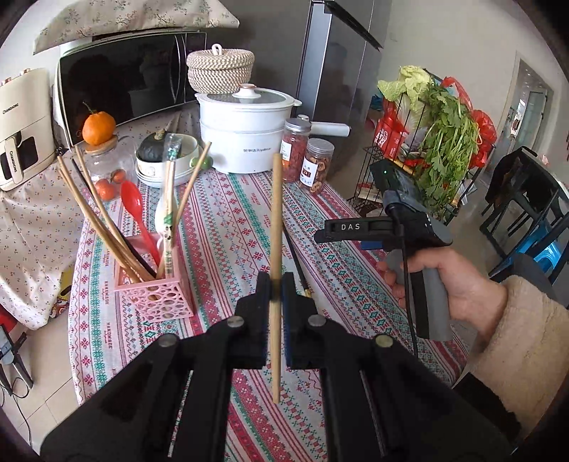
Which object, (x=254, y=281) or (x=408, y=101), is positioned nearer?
(x=254, y=281)

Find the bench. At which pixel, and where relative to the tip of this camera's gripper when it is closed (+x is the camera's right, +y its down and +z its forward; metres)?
[228, 220], offset (-0.087, -0.040, 0.273)

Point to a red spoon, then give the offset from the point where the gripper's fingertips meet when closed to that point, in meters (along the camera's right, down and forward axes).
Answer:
[137, 210], offset (-0.156, -0.050, 0.083)

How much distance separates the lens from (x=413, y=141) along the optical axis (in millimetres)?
406

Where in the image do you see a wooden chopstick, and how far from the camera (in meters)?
(276, 227), 0.137 meters

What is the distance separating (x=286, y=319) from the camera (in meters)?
0.082

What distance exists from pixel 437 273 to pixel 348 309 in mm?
153

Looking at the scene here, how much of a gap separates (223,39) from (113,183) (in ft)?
2.215

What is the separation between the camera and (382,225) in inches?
8.15

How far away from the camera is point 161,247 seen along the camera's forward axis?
9.25 inches

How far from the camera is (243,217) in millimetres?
414

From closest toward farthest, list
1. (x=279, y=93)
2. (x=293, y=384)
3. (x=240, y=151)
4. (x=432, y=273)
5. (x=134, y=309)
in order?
(x=432, y=273) → (x=293, y=384) → (x=134, y=309) → (x=240, y=151) → (x=279, y=93)

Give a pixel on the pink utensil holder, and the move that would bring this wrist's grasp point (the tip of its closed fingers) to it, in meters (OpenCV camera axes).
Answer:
[157, 295], offset (-0.134, 0.047, 0.084)

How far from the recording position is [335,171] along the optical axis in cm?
116.2

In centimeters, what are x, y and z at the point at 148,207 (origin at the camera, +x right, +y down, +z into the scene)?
(-26.0, -3.3, 39.6)

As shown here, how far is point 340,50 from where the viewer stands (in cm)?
53.9

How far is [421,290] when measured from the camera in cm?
18.3

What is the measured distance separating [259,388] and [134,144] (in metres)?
0.572

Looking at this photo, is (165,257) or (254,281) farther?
(254,281)

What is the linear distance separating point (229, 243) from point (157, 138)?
284mm

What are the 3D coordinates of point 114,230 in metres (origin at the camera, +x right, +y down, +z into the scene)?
(-0.183, 0.007, 0.202)
